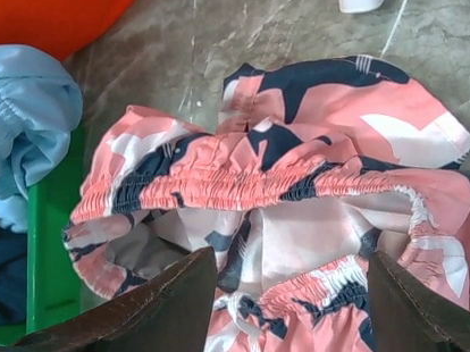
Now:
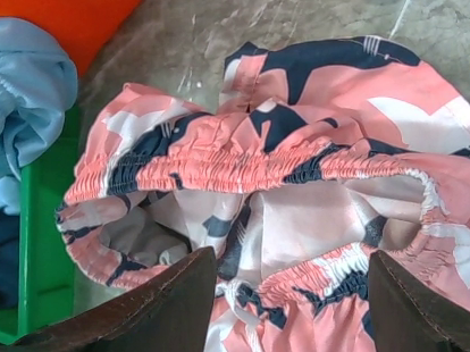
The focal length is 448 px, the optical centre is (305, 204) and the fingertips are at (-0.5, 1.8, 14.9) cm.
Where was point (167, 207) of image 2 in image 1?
[170, 222]
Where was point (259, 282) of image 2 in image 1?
[260, 294]
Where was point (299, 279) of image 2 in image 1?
[298, 291]
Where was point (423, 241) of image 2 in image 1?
[412, 254]
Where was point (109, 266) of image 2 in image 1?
[115, 281]
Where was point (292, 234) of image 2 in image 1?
[290, 247]
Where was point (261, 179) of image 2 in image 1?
[259, 197]
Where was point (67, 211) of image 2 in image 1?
[73, 230]
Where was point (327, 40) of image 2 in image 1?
[321, 60]
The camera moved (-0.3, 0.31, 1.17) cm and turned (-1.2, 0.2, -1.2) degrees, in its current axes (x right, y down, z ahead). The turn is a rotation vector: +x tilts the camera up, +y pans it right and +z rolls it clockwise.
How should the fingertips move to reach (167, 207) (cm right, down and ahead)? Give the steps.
Same point in image 1: (170, 222)
Lens distortion: small
Without the rotation = (170, 222) rotated by (1.2, -0.2, 1.2) degrees = (168, 210)
Parallax in y = 210 - 207 = 3 px, too small to triangulate
Depth by eye ≈ 36.3 cm
Right of the camera = (x - centre x) · depth / focal length = (167 - 305) · 36.3 / 448 = -11.2 cm
Down from the camera = (y - centre y) · depth / focal length = (207 - 204) · 36.3 / 448 = 0.2 cm
From the fingertips = (right, down, depth) - fingertips = (-11.2, 0.2, 36.3) - (-0.5, 1.8, 14.9) = (-10.7, -1.6, 21.4) cm
If I closed now, would that point be between the fingertips? no
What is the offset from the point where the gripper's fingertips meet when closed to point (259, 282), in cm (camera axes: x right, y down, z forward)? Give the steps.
Same point in image 1: (260, 294)
Lens distortion: small
Without the rotation = (260, 294) rotated by (1.2, -0.2, 1.2) degrees = (257, 283)
Parallax in x = 257 - 259 = -2 px, too small to triangulate
Depth by eye ≈ 30.9 cm
Right of the camera = (x - centre x) · depth / focal length = (259 - 305) · 30.9 / 448 = -3.2 cm
Down from the camera = (y - centre y) · depth / focal length = (282 - 204) · 30.9 / 448 = 5.4 cm
From the fingertips = (right, down, depth) - fingertips = (-3.2, 5.4, 30.9) - (-0.5, 1.8, 14.9) = (-2.7, 3.6, 16.0) cm
If I closed now, would that point be between the fingertips? no
